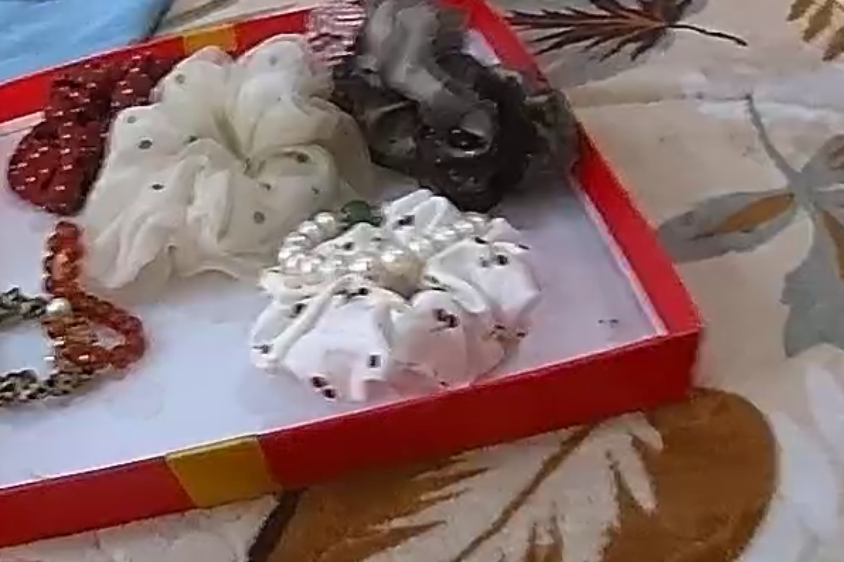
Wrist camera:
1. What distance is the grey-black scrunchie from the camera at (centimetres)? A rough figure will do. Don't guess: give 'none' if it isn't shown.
28 centimeters
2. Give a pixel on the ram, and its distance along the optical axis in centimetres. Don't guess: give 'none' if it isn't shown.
none
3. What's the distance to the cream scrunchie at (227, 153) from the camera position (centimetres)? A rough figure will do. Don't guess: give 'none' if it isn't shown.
31 centimeters
